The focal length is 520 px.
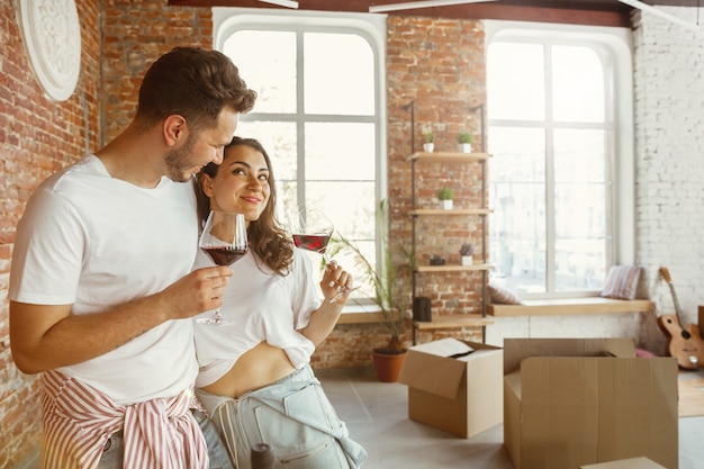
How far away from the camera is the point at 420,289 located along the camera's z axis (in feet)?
16.5

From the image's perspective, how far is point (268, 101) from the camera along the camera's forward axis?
5.10 m

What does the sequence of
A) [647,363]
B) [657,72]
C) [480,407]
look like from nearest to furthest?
[647,363]
[480,407]
[657,72]

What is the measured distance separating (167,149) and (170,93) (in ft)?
0.41

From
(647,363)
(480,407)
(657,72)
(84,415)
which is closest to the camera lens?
(84,415)

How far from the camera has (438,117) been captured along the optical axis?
5020mm

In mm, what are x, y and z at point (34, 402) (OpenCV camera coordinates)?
(-1939, 1023, 3158)

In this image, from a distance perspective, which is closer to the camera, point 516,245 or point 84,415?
point 84,415

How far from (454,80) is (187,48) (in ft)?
14.0

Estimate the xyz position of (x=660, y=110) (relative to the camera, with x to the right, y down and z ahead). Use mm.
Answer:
(3218, -1289, 5395)

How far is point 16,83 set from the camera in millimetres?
2844

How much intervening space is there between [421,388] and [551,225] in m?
3.03

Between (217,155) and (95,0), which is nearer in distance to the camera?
(217,155)

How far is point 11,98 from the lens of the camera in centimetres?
280

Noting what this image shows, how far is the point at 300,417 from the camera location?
1.41 m

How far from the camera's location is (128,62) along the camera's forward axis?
15.0ft

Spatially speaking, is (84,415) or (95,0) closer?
(84,415)

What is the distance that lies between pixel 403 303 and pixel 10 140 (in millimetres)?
3392

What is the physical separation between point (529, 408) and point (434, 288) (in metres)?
2.55

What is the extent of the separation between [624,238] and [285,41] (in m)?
4.16

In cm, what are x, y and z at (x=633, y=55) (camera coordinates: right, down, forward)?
(301, -191, 553)

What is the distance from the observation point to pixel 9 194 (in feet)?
9.07

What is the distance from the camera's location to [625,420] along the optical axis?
2.43 meters
